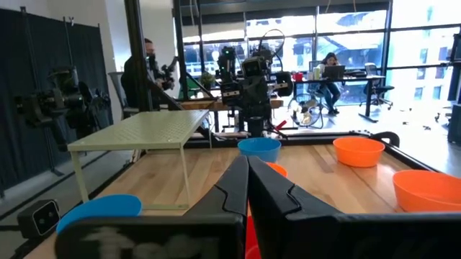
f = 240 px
[request] If you start at the perforated plate @ (x=154, y=129) and move toward the small round blue plastic bowl @ (x=117, y=205) in the picture, do you go down or up?
[reply] Down
[request] Determine whether the small round blue plastic bowl @ (x=117, y=205) lies to the left or right of the gripper fingers in image coordinates.
[reply] Left
[request] Left or right: which lateral move takes the gripper away from the perforated plate @ (x=154, y=129)?
[reply] Right
